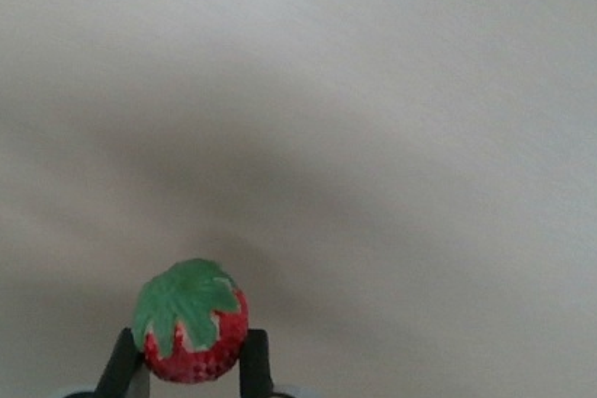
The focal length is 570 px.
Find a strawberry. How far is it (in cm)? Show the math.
Location: (191, 310)
Opposite edges: (158, 274), (224, 372)
Span in pixels = √((224 − 158)² + (372 − 274)²) = 118 px
Actual span ≈ 3.1 cm
Distance from the camera = focal length × actual span ÷ span in pixels = 570 × 3.1 ÷ 118 = 15.0 cm
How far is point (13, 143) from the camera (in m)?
0.215
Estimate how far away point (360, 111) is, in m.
0.214
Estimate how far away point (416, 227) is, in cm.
22.5
